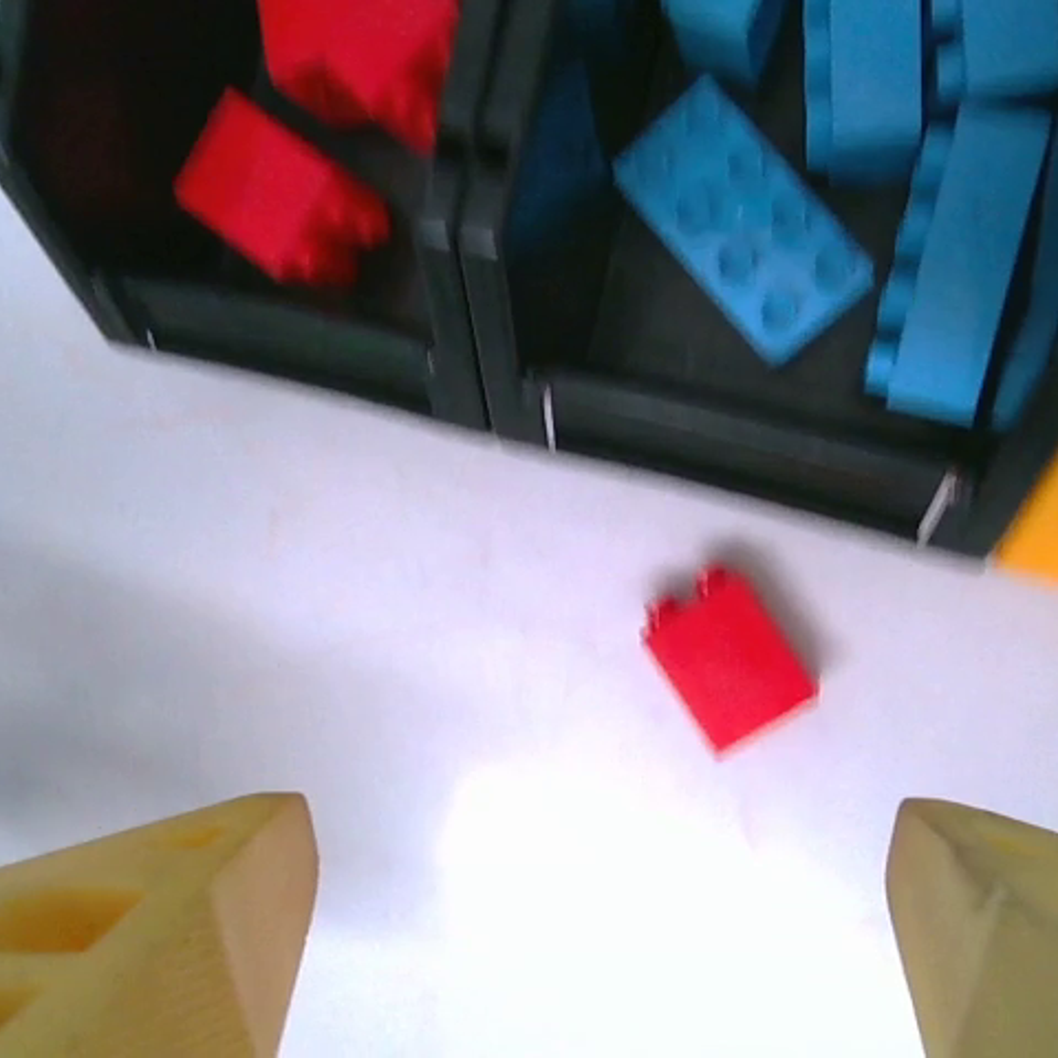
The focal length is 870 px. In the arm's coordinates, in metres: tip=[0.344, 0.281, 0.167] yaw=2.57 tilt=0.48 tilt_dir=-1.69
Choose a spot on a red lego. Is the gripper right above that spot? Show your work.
Red lego: pixel (724, 655)
Where the gripper would land: (717, 639)
Offset right in the image ≈ 0.001 m
Offset up in the image ≈ -0.004 m
Image right, in the arm's axes = (cos(yaw), sin(yaw)) = (cos(2.57), sin(2.57)) = (-0.841, 0.541)
Image up, in the arm's axes = (-sin(yaw), cos(yaw)) = (-0.541, -0.841)
Move = offset right × image right + offset up × image up = 0.001 × (-0.841, 0.541) + (-0.004) × (-0.541, -0.841) = (0.001, 0.004) m
New position = tip + move = (0.344, 0.281) + (0.001, 0.004) = (0.345, 0.285) m
Length of the move = √(0.001² + 0.004²) = 0.004 m
Lined up (within 0.02 m)? 0.004 < 0.02, so yes
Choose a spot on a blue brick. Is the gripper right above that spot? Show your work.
Blue brick: pixel (706, 181)
Where the gripper would land: (717, 639)
Offset right in the image ≈ -0.003 m
Offset up in the image ≈ 0.113 m
Image right, in the arm's axes = (cos(yaw), sin(yaw)) = (cos(2.57), sin(2.57)) = (-0.841, 0.541)
Image up, in the arm's axes = (-sin(yaw), cos(yaw)) = (-0.541, -0.841)
Move = offset right × image right + offset up × image up = -0.003 × (-0.841, 0.541) + 0.113 × (-0.541, -0.841) = (-0.059, -0.097) m
New position = tip + move = (0.344, 0.281) + (-0.059, -0.097) = (0.285, 0.184) m
Length of the move = √((-0.059)² + (-0.097)²) = 0.114 m
Lined up (within 0.02 m)? 0.114 ≥ 0.02, so no
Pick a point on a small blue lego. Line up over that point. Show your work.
Small blue lego: pixel (999, 45)
Where the gripper would land: (717, 639)
Offset right in the image ≈ 0.061 m
Offset up in the image ≈ 0.134 m
Image right, in the arm's axes = (cos(yaw), sin(yaw)) = (cos(2.57), sin(2.57)) = (-0.841, 0.541)
Image up, in the arm's axes = (-sin(yaw), cos(yaw)) = (-0.541, -0.841)
Move = offset right × image right + offset up × image up = 0.061 × (-0.841, 0.541) + 0.134 × (-0.541, -0.841) = (-0.124, -0.080) m
New position = tip + move = (0.344, 0.281) + (-0.124, -0.080) = (0.220, 0.201) m
Length of the move = √((-0.124)² + (-0.080)²) = 0.148 m
Lined up before the move (within 0.02 m)? 0.148 ≥ 0.02, so no
